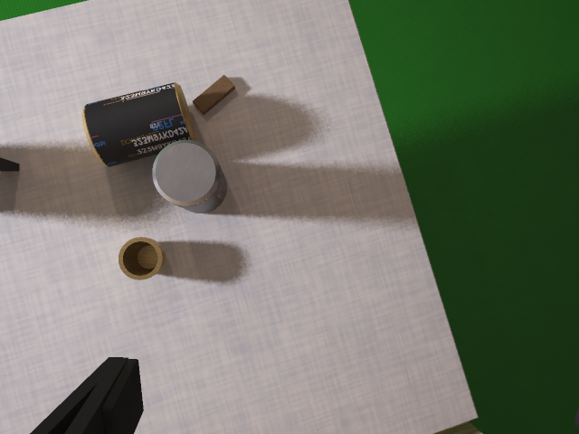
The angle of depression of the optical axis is 84°.
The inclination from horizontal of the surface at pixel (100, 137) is 22°.
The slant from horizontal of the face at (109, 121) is 0°.
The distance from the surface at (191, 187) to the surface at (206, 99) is 17 centimetres.
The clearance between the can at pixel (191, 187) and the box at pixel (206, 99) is 6 centimetres.
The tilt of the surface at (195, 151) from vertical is 89°.
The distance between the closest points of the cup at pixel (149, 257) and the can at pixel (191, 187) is 5 centimetres.
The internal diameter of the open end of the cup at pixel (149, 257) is 4 centimetres.
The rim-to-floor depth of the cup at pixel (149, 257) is 4 centimetres.
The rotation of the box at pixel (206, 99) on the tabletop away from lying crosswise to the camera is 42°.
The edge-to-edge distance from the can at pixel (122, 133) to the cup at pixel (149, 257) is 9 centimetres.
